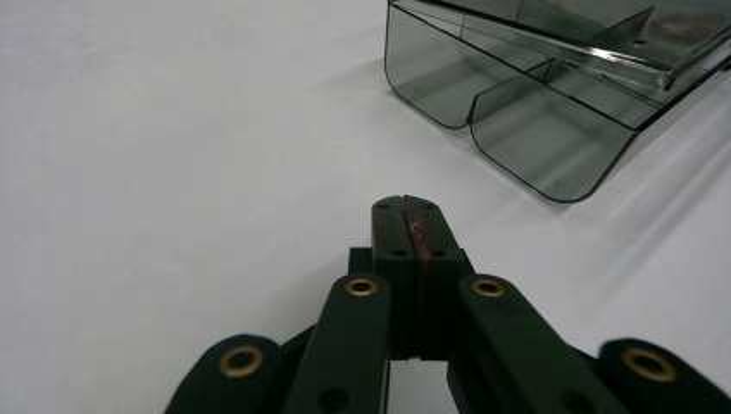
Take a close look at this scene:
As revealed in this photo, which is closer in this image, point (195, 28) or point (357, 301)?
point (357, 301)

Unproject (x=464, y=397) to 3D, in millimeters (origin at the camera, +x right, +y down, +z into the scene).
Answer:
(18, 35, 69)

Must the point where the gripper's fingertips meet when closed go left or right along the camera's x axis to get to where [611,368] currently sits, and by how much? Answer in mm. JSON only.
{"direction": "right", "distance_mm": 27}

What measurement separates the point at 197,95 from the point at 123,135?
4.2 cm

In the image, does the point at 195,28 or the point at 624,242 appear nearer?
the point at 624,242

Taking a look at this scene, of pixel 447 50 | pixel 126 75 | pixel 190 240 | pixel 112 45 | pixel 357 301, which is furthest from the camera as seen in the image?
pixel 112 45

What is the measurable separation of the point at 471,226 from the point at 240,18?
0.721 feet

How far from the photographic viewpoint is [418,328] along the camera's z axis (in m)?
0.08

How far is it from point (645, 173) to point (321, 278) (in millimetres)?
159

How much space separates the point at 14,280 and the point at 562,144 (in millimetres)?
201

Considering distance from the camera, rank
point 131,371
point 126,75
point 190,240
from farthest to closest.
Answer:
point 126,75 → point 190,240 → point 131,371

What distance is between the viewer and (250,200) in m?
0.15

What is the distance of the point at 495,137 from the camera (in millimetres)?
166

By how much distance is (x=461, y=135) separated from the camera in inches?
7.35

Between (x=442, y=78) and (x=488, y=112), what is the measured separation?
28mm

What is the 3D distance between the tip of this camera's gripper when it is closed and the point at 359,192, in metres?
0.05

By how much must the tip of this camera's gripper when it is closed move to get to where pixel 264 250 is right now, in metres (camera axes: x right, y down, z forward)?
(-0.047, 0.008, 0.023)

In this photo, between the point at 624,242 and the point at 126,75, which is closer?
the point at 624,242

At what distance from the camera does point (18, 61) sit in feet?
0.69

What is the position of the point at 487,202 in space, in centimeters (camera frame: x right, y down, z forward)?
(5.1, -0.2, 15.8)

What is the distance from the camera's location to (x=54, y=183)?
0.500 feet

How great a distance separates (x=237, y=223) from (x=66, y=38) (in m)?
0.19

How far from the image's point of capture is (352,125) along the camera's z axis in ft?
0.61

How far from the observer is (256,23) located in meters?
0.26

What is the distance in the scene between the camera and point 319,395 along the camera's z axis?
0.05 m

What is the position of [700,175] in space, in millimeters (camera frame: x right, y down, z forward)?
(159, -15, 176)

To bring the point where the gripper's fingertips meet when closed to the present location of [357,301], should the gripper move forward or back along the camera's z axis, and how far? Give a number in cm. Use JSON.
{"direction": "back", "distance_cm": 4.7}
